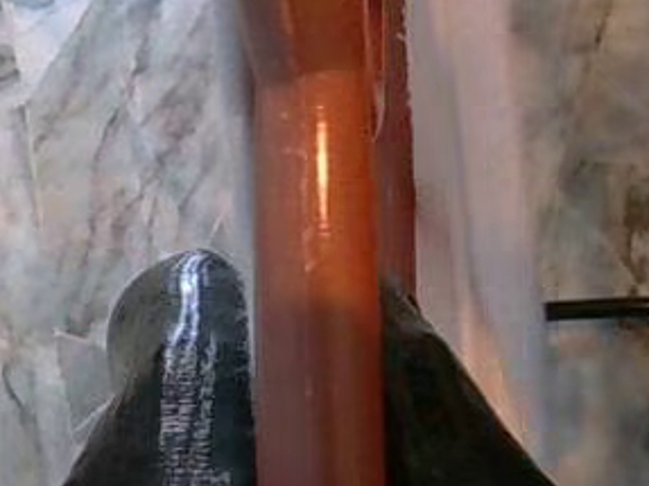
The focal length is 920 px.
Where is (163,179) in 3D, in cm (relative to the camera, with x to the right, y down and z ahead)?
(-17.8, -7.0, 99.9)

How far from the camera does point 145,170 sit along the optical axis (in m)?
1.007

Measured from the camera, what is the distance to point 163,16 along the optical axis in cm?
112.5

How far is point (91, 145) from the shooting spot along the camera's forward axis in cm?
103.7

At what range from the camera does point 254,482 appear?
5.9cm

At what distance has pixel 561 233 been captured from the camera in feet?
2.972

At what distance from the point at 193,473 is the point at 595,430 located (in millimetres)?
802

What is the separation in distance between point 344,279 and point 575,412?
31.57 inches

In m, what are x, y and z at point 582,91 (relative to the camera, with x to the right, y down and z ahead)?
(0.258, -0.153, 0.978)

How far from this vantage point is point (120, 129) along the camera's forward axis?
104.3 centimetres

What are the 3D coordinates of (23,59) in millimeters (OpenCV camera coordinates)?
(-380, -232, 1123)

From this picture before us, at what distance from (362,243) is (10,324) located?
0.932m

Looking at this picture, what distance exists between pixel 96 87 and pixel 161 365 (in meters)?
1.067

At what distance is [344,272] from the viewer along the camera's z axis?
61mm

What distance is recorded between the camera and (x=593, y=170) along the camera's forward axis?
93.4 centimetres

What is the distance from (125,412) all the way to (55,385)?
34.24 inches

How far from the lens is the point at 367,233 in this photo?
0.062m
